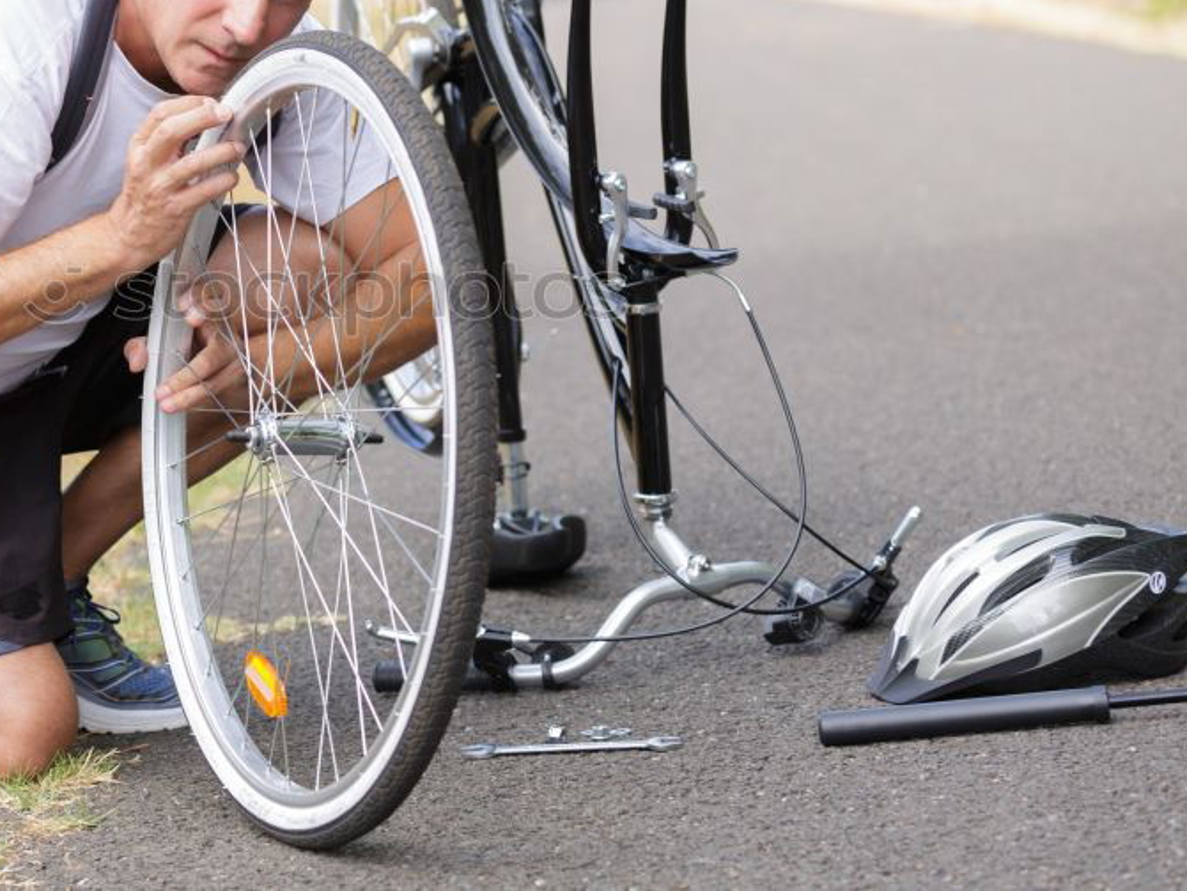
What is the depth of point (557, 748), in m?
3.078
